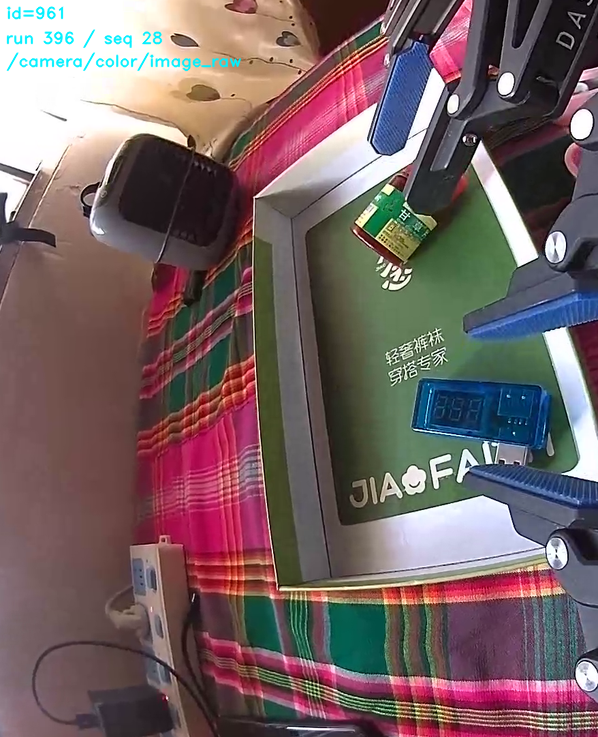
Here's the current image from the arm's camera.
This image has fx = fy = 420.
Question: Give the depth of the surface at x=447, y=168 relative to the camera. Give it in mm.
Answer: approx. 129 millimeters

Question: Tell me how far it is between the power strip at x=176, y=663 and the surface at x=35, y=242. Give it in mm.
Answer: approx. 472 millimeters

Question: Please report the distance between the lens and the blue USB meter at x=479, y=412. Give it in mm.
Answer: approx. 140 millimeters

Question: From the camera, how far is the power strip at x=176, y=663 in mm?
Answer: approx. 266 millimeters

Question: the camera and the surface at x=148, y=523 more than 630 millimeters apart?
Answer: no

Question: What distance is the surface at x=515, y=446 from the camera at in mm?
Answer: approx. 129 millimeters

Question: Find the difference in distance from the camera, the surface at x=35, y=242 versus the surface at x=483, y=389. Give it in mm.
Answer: approx. 285 millimeters

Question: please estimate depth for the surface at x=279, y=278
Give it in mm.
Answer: approx. 255 millimeters

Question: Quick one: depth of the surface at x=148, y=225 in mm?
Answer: approx. 326 millimeters

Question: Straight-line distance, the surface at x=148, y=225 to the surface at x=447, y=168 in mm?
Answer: approx. 270 millimeters

